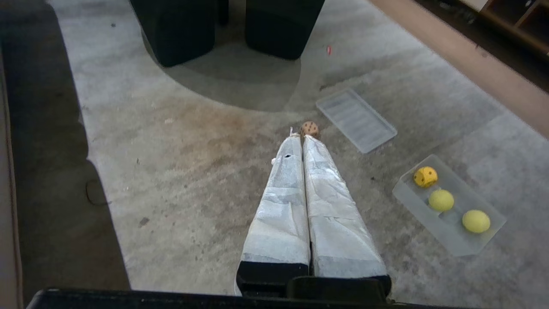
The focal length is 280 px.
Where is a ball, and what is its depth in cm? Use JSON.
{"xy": [475, 220], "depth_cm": 79.9}
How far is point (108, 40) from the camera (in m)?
1.114
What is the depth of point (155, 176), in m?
0.800
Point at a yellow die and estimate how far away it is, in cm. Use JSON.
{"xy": [426, 177], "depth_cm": 86.5}
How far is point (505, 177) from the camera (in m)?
0.985
